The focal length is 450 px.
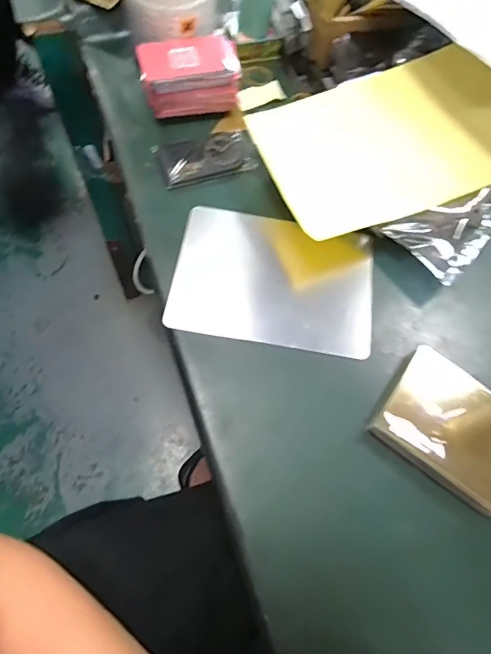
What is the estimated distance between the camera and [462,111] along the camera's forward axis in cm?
42.9

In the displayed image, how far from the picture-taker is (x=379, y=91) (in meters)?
0.430

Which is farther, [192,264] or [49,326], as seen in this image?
[49,326]

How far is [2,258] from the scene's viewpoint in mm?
1213

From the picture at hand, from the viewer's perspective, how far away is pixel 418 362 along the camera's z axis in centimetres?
36.9

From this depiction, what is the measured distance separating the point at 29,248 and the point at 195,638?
1.100 meters

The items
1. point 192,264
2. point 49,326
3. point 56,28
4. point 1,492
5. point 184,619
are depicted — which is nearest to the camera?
point 192,264

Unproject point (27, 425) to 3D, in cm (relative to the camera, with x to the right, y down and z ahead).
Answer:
(-50.9, 22.3, 106.7)

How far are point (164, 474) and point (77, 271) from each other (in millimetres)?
586

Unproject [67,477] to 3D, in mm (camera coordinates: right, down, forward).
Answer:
(-394, 325, 1023)

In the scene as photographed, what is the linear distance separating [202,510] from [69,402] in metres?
0.724

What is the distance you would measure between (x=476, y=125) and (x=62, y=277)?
107.8 cm

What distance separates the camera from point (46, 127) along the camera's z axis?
130.5cm

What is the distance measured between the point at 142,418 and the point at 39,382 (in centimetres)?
27.7

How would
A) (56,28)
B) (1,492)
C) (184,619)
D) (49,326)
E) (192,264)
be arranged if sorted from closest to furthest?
(192,264), (184,619), (56,28), (1,492), (49,326)

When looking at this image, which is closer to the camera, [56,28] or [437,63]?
[437,63]

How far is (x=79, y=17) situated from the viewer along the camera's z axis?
483mm

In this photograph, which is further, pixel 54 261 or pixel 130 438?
pixel 54 261

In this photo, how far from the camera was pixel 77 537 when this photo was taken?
527 mm

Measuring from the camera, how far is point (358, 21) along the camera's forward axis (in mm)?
448

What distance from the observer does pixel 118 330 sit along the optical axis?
45.73 inches

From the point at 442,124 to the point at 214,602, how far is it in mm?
512

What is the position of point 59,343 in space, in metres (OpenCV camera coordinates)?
(-0.478, 0.037, 1.147)
